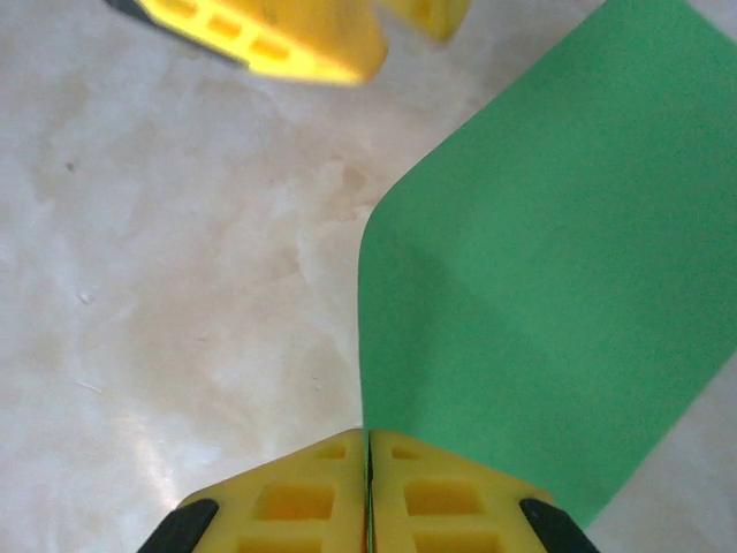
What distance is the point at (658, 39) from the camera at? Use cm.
16 cm
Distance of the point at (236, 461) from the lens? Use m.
0.13 m
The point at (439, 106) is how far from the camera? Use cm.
17 cm
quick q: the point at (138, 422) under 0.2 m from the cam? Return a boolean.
true
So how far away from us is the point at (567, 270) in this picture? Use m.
0.14 m
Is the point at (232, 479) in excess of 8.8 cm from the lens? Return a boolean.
false
